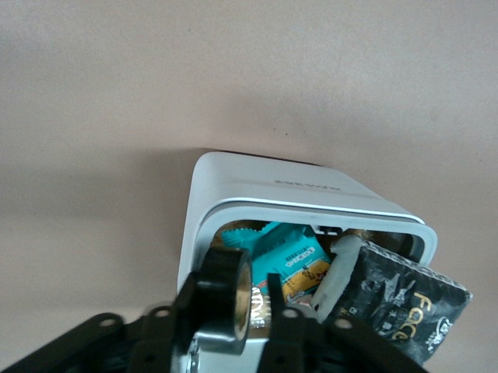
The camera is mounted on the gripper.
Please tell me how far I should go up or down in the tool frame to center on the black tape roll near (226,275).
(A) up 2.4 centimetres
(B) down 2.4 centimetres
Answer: A
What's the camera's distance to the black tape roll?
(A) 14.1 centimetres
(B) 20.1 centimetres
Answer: A
